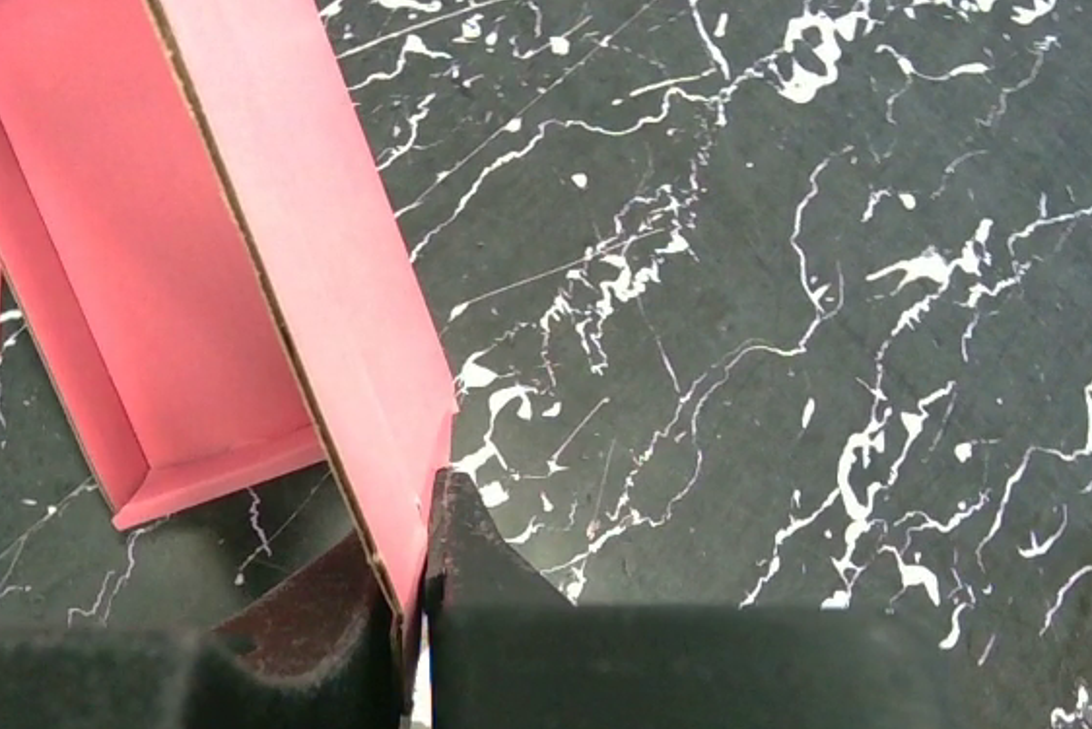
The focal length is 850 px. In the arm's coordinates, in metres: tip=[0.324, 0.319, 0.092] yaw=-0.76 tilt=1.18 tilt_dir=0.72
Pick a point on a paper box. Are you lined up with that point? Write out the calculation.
Paper box: pixel (115, 35)
Going straight down, the gripper lands at: (369, 541)
Error right in the picture ~ -0.066 m
Error up in the picture ~ 0.103 m
Picture right, in the arm's axes = (cos(yaw), sin(yaw)) = (cos(-0.76), sin(-0.76)) = (0.725, -0.689)
Picture up, in the arm's axes = (-sin(yaw), cos(yaw)) = (0.689, 0.725)
Move = error right * picture right + error up * picture up = -0.066 * (0.725, -0.689) + 0.103 * (0.689, 0.725) = (0.023, 0.120) m
Goal = tip + move = (0.324, 0.319) + (0.023, 0.120) = (0.347, 0.439) m
Length of the move = sqrt(0.023**2 + 0.120**2) = 0.122 m
Lined up (within 0.02 m)? 0.122 >= 0.02, so no
